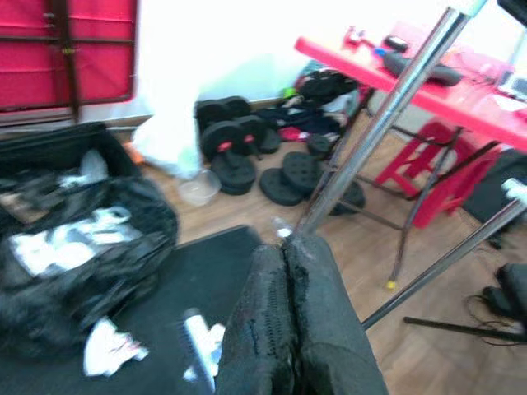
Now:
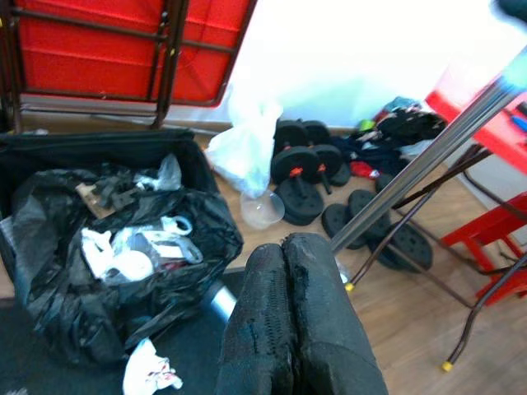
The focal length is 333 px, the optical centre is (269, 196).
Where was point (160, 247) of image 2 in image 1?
[98, 236]
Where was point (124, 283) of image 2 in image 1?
[65, 271]
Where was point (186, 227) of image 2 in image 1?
[123, 215]
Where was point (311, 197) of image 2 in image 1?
[244, 166]
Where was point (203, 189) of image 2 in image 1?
[130, 175]
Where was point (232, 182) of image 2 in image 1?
[165, 168]
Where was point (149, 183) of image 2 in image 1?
[74, 181]
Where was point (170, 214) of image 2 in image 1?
[104, 206]
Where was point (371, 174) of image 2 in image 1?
[301, 136]
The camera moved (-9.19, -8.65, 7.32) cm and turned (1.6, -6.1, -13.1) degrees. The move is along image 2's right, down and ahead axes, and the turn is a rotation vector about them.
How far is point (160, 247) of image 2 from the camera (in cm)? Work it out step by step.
In image 1: (98, 236)
Lens distortion: small
Corrected for the turn = (98, 236) rotated by (-1.6, 6.1, 13.1) degrees = (135, 209)
Parallax in y = 209 - 247 = -38 px
Pixels from centre = 209 - 196 = 13 px
Depth = (focal length · move down - pixels from centre · move ahead) / parallax = (333 · (-8.65) - 13 · 7.32) / (-38) = (-2880.45 - 95.16) / (-38) = -2975.61 / (-38) = 78.3 cm
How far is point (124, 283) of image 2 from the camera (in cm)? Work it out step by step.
In image 1: (65, 271)
Lens distortion: small
Corrected for the turn = (65, 271) rotated by (-1.6, 6.1, 13.1) degrees = (98, 234)
Parallax in y = 234 - 283 = -49 px
Pixels from centre = 234 - 196 = 38 px
Depth = (focal length · move down - pixels from centre · move ahead) / parallax = (333 · (-8.65) - 38 · 7.32) / (-49) = (-2880.45 - 278.16) / (-49) = -3158.61 / (-49) = 64.5 cm
